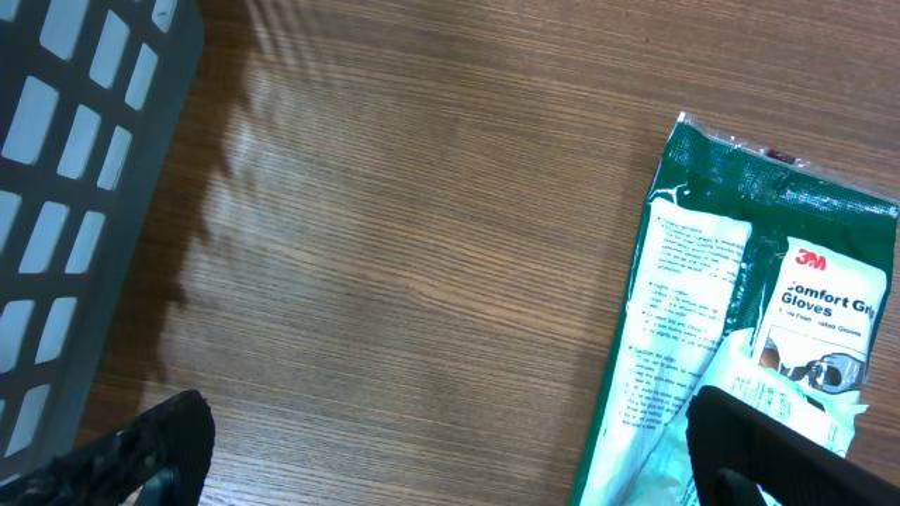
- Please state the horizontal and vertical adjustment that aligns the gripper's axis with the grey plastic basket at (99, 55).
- left 128 millimeters, up 65 millimeters
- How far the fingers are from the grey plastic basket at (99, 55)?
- 180 millimeters
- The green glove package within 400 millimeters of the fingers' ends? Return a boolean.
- true
